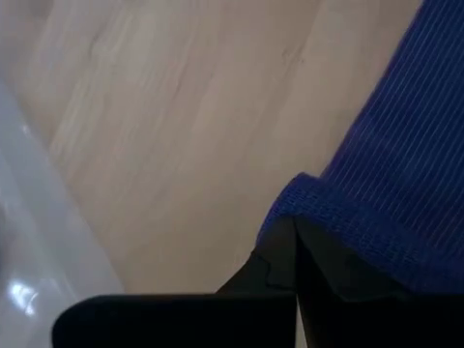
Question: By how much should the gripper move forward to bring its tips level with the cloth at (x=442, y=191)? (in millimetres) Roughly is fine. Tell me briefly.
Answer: Something like 12 millimeters.

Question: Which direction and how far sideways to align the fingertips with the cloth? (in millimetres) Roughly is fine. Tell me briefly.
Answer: Should be 56 millimeters right.

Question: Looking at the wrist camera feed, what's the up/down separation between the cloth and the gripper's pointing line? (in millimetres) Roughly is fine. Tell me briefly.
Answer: Jog 10 millimeters up.

